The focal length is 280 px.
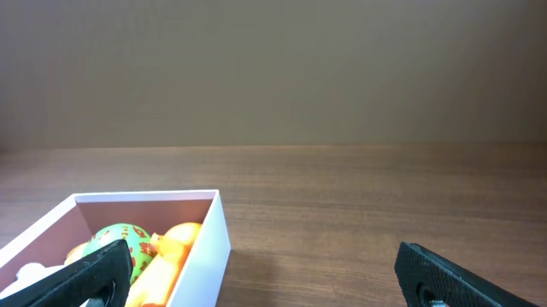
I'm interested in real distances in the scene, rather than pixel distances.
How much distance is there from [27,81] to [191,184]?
55.0 cm

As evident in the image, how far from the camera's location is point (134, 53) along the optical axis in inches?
24.12

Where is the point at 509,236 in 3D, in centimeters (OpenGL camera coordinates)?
(29.3, -10.3, -33.7)

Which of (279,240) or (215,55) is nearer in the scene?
(279,240)

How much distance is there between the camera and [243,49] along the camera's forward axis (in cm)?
57.0

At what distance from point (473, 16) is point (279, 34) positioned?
1.128 ft

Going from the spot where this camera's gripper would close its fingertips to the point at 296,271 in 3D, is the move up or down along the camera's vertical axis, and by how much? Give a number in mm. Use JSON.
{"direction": "down", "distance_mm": 103}

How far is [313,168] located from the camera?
21.04 inches

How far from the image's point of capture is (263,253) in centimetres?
34.8

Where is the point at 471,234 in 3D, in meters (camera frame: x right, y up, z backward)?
(0.251, -0.103, -0.344)

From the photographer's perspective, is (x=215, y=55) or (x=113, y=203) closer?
(x=113, y=203)

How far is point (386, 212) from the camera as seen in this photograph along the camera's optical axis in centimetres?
39.6

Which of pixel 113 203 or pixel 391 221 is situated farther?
pixel 391 221

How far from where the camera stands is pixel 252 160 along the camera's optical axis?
1.934ft

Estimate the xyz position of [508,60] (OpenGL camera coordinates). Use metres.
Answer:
(0.431, 0.167, -0.500)

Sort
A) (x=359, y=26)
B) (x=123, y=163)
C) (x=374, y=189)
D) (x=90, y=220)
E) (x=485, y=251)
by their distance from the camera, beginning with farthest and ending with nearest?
(x=123, y=163)
(x=359, y=26)
(x=374, y=189)
(x=90, y=220)
(x=485, y=251)

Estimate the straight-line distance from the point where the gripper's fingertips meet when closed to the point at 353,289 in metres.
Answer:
0.240

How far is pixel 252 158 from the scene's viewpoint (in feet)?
1.977

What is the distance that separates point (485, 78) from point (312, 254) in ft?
1.565

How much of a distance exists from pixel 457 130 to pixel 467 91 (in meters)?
0.081

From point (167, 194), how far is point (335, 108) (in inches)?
15.74

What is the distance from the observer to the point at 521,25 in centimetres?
47.2

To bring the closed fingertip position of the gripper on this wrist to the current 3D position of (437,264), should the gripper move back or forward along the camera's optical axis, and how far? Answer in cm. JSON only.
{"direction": "back", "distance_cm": 2.0}

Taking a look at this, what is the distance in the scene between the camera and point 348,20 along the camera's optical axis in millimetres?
512

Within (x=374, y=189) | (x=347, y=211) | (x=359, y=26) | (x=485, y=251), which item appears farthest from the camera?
(x=359, y=26)

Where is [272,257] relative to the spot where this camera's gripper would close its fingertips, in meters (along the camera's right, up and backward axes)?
(0.002, -0.095, -0.247)

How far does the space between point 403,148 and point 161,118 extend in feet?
1.839
